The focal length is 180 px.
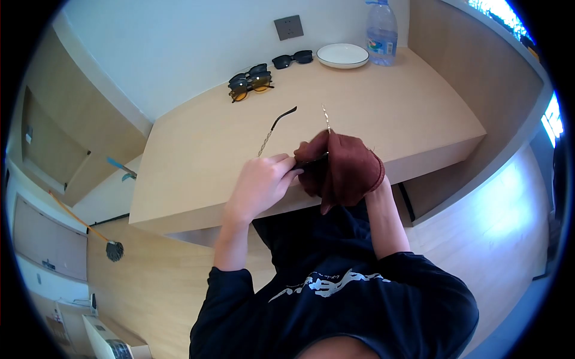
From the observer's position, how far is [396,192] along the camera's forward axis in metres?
1.032

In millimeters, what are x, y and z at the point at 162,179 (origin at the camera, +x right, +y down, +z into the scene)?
(-359, 4, 447)

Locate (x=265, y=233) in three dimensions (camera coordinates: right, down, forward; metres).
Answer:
(-0.072, 0.189, 0.604)

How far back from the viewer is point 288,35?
46.3 centimetres

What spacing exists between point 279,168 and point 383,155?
0.232 meters

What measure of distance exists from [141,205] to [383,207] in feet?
2.041

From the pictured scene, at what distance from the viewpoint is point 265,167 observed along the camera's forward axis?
0.869ft

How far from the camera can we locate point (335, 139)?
0.254 meters

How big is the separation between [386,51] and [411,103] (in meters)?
0.195

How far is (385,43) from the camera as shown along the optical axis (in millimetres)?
375

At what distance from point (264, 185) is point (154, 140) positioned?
56.9cm

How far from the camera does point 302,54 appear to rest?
527 mm

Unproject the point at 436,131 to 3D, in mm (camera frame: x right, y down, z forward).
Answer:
(369, -115, 330)

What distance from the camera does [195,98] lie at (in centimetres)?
59.0

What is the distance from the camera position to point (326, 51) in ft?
1.611

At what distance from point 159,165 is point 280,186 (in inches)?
17.52

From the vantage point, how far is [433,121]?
0.340 meters
